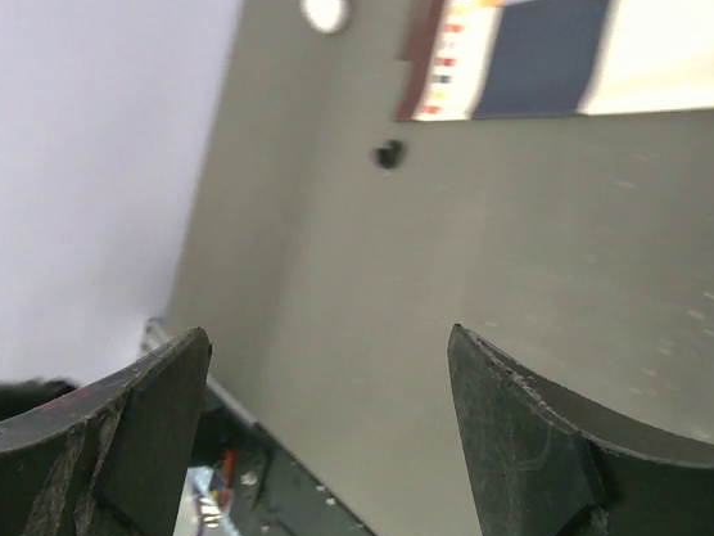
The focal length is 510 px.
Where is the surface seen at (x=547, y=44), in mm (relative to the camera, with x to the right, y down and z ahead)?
(131, -154, 349)

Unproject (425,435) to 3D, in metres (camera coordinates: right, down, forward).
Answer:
(0.051, 0.126, 0.379)

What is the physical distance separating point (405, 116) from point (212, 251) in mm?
357

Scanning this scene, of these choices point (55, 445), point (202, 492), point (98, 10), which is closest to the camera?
point (55, 445)

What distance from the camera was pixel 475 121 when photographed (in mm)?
386

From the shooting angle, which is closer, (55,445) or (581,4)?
(55,445)

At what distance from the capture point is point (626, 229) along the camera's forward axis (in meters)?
0.295

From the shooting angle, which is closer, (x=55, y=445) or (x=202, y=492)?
(x=55, y=445)

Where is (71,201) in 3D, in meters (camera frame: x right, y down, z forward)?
(-0.401, -0.094, 0.690)

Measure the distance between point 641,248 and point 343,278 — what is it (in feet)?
0.838

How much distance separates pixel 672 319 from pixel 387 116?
0.947 ft

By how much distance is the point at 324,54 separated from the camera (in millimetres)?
550

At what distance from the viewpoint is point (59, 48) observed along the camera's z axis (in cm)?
63.8

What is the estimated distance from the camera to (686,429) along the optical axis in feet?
0.852

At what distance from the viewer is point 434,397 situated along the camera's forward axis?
37.8 cm

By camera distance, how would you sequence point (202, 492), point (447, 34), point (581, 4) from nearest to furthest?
point (581, 4) < point (447, 34) < point (202, 492)

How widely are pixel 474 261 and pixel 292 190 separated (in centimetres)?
26.0

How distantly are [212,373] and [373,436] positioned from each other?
293 mm

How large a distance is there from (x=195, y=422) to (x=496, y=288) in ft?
0.855

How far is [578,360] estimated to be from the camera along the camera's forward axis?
0.305 metres

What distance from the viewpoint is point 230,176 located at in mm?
675

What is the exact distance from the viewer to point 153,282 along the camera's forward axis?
31.29 inches

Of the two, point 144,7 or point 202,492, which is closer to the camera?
point 202,492
